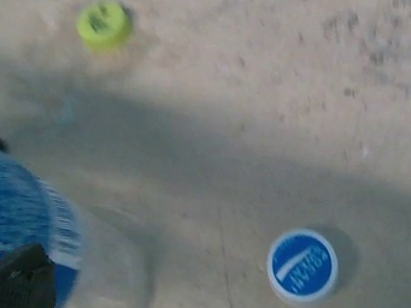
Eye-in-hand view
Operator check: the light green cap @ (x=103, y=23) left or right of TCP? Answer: Left.
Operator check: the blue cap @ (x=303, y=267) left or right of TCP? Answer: Right.
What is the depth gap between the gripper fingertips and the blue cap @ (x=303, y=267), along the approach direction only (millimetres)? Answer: 71 mm.
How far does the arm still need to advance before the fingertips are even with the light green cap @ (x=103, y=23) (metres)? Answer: 0.197 m.
